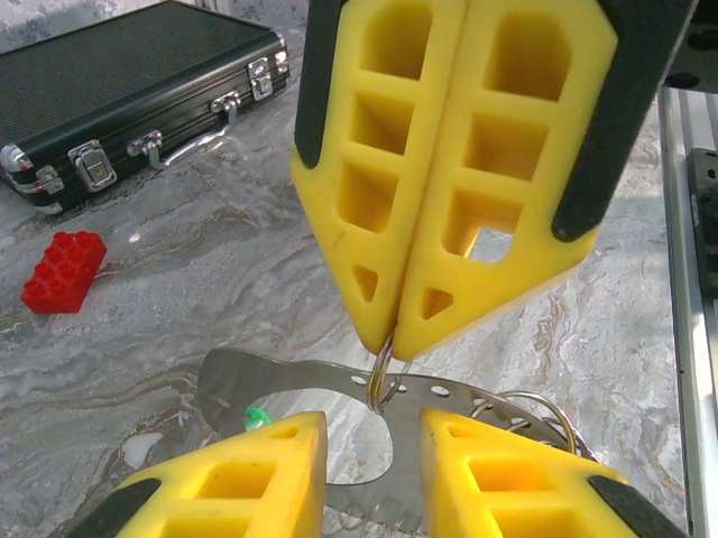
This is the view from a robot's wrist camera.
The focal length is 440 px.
Give the depth of the red studded block seen at column 62, row 272 relative to the camera. Give it in centimeters. Approximately 31.2cm
Give me a length estimate for the red studded block seen at column 62, row 272. Give it in centimeters. Approximately 6.7cm
